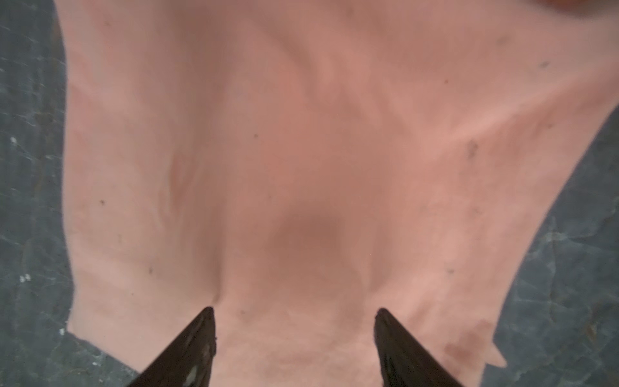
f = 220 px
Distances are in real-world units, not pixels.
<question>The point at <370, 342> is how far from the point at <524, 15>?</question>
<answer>16.7 centimeters</answer>
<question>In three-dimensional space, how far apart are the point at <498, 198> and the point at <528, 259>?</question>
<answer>3.7 centimeters</answer>
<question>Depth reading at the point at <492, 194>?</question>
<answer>10.4 centimeters</answer>
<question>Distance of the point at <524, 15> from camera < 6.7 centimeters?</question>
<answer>Nope</answer>
